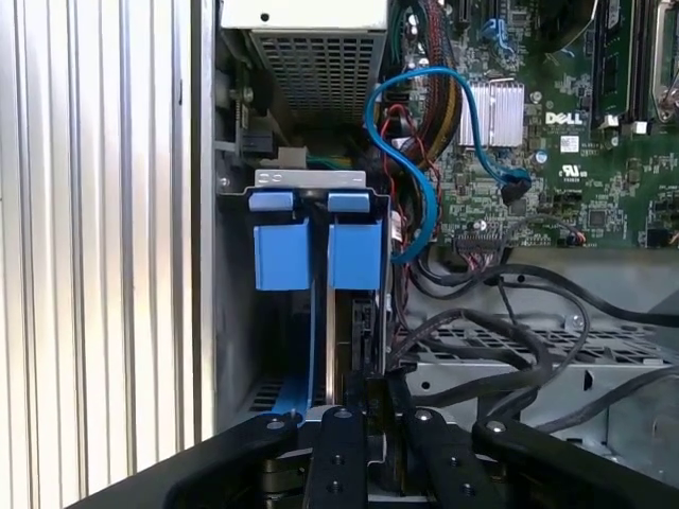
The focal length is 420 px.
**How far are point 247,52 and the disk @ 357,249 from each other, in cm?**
9.4 cm.

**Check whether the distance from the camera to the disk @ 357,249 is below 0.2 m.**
Yes.

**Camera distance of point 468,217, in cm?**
30.1 cm.

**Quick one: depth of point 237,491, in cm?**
9.5 cm.

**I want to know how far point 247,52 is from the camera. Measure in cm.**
17.3 cm.

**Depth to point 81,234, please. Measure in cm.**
32.0 cm.

